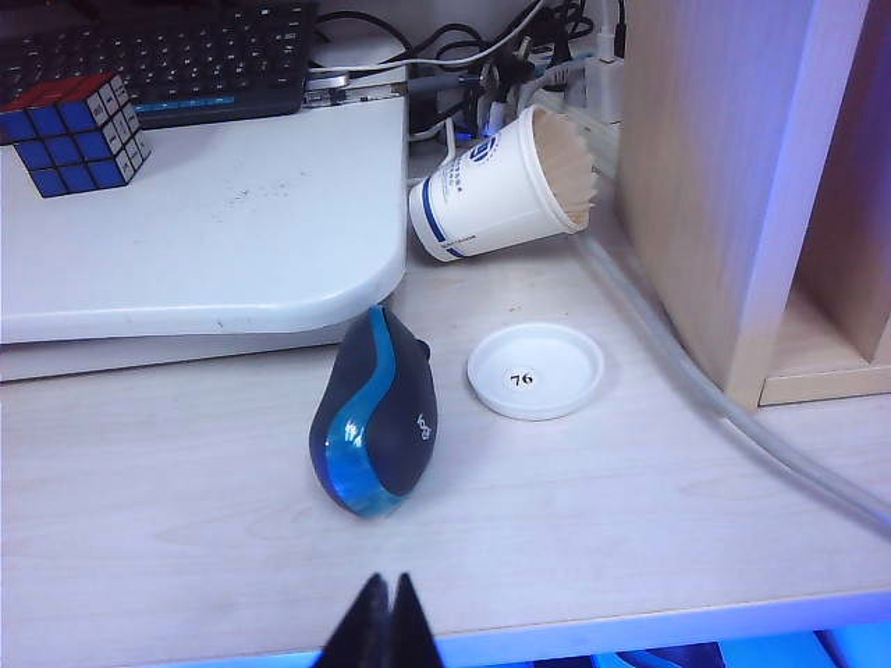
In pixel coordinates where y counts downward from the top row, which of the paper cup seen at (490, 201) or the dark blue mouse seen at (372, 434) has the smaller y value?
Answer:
the paper cup
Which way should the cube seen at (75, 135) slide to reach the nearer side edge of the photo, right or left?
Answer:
left
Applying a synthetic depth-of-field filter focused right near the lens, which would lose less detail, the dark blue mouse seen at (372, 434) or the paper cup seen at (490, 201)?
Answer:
the dark blue mouse
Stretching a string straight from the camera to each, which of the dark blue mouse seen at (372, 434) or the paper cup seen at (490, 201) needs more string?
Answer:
the paper cup
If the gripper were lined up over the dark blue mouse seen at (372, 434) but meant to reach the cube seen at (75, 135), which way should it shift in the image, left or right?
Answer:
left
